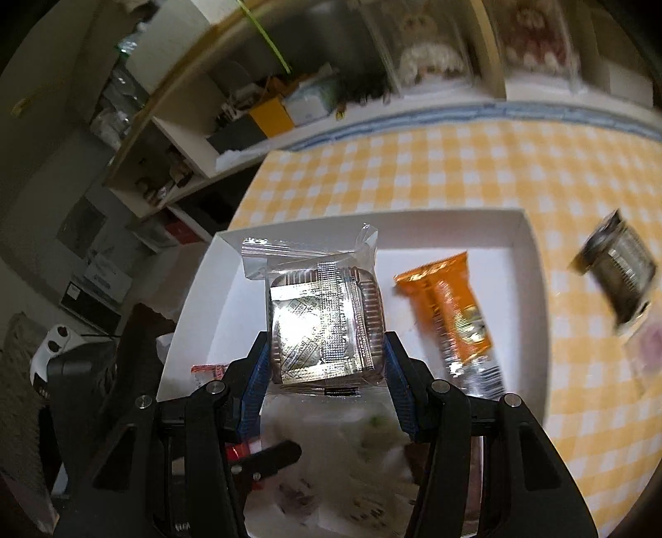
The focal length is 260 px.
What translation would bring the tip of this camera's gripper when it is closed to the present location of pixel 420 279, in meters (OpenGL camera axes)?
(0.069, 0.031, -0.047)

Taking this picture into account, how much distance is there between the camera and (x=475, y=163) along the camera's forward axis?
8.90 inches

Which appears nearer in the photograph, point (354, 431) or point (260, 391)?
point (260, 391)

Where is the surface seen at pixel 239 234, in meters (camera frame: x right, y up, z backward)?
(-0.098, 0.042, -0.278)

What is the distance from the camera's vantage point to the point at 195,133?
0.553 meters

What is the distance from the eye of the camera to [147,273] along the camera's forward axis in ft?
4.048

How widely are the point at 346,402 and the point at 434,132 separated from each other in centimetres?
32.2

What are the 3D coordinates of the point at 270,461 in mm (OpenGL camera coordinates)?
(-35, -124, -128)

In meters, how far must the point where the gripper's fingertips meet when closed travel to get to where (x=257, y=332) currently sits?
0.141

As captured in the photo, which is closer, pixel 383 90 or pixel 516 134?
pixel 516 134

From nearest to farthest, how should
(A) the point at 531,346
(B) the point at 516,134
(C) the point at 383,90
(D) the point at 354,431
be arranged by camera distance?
1. (A) the point at 531,346
2. (D) the point at 354,431
3. (B) the point at 516,134
4. (C) the point at 383,90

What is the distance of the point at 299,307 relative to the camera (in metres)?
0.124

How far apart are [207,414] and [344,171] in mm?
312

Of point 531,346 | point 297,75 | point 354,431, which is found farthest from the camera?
point 297,75

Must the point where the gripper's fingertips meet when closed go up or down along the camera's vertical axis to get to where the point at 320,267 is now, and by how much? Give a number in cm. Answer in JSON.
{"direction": "up", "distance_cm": 3.9}

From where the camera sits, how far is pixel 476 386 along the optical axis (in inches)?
4.81

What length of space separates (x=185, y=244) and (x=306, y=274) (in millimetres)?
1189

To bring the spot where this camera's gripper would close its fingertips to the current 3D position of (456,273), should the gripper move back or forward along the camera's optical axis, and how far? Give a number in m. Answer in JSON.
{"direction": "forward", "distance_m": 0.038}

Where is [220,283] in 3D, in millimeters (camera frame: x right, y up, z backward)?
(-127, -15, -290)

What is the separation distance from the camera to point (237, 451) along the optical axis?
6.03 inches

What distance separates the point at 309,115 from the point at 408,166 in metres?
0.311

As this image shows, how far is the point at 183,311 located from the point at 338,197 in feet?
0.734

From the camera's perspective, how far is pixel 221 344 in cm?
26.2

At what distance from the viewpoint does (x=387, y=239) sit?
0.218 metres

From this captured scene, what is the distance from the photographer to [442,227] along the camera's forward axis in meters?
0.186

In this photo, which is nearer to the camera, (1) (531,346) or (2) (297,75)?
(1) (531,346)

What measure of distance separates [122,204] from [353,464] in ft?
6.804
